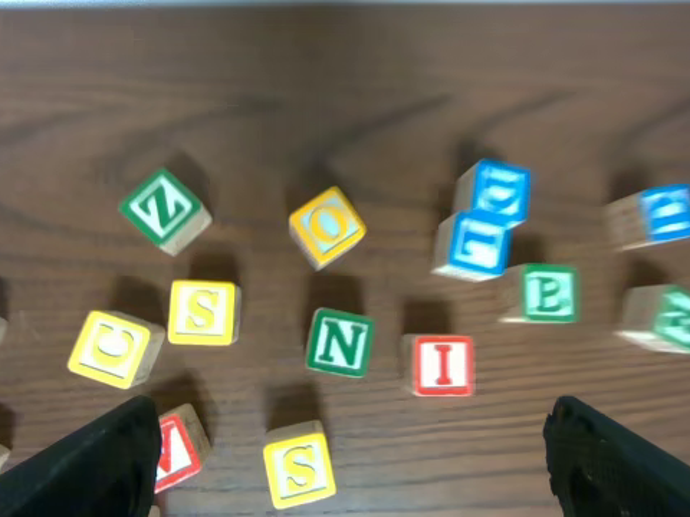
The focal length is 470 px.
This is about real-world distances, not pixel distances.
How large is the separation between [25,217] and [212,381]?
0.438 ft

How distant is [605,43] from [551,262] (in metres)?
0.155

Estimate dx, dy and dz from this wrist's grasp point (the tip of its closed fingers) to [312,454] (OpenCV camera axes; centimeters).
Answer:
(-1.5, 5.9, 12.6)

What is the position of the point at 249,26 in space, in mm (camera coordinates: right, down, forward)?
(-57, -139, 279)

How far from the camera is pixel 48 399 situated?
24.0 cm

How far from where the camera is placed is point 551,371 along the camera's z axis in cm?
27.1

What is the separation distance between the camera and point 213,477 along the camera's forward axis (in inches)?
9.58

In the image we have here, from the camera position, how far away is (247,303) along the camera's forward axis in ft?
0.844

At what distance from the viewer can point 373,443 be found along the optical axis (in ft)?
0.835

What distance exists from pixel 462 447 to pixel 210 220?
18.8cm

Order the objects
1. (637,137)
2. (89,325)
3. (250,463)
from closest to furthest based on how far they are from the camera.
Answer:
(89,325) < (250,463) < (637,137)

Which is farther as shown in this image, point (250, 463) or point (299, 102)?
point (299, 102)

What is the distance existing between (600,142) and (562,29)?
0.262 ft

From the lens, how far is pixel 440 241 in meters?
0.262

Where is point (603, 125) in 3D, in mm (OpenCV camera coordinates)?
(166, -86, 297)

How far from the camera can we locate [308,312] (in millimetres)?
260

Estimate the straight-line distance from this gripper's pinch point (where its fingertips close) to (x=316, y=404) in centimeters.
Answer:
16.6

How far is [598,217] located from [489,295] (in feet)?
0.290

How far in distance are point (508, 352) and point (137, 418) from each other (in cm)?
22.8

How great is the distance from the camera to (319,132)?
0.275m

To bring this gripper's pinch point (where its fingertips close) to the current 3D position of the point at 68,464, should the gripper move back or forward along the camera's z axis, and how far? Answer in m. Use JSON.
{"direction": "back", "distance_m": 0.028}

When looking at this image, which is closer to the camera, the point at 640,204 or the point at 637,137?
the point at 640,204

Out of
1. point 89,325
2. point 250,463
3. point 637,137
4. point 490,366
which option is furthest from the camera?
point 637,137

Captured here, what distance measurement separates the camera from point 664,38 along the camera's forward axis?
311mm

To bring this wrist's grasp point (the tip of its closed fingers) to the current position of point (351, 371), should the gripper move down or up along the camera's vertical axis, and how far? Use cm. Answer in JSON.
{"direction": "down", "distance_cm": 2.1}

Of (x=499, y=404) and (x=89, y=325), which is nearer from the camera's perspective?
(x=89, y=325)

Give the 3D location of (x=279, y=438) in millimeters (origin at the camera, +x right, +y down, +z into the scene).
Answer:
(-32, 87, 226)
